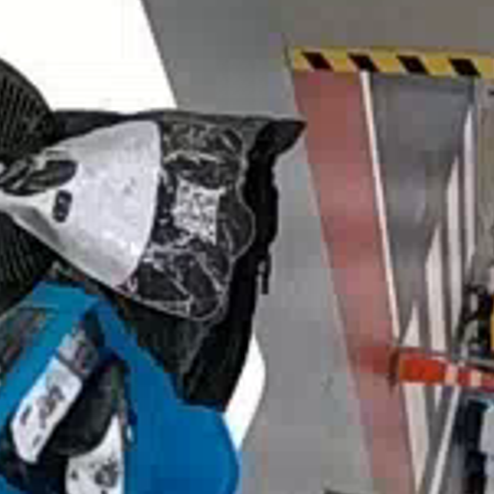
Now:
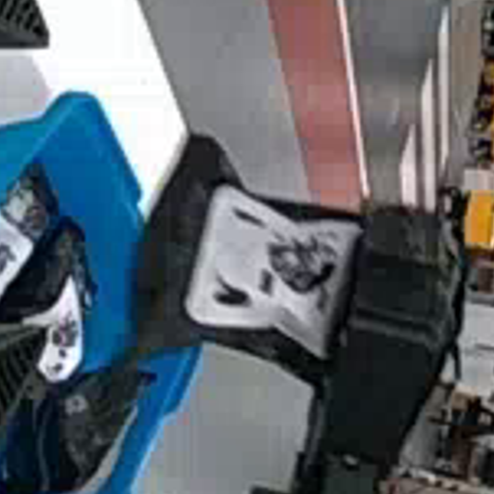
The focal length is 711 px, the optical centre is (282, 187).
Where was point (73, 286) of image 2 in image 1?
[117, 423]
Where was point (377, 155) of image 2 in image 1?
[403, 256]
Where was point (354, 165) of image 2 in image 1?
[381, 267]
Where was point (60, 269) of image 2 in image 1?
[105, 407]
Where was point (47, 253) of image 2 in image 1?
[94, 390]
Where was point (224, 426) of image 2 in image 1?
out of view
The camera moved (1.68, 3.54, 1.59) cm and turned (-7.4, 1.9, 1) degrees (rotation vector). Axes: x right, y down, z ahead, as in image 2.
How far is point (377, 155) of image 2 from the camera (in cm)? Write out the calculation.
In image 1: (403, 256)
Lens distortion: small
Corrected for the turn = (403, 256) rotated by (7.4, -1.9, -1) degrees = (379, 162)
Disparity in y = 162 - 155 = 7 px, too small to triangulate
Depth by eye ≈ 496.8 cm
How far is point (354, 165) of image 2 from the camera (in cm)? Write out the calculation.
In image 1: (381, 267)
Lens distortion: small
Corrected for the turn = (381, 267) rotated by (7.4, -1.9, -1) degrees = (357, 173)
Disparity in y = 173 - 165 = 8 px, too small to triangulate
Depth by eye ≈ 466.0 cm
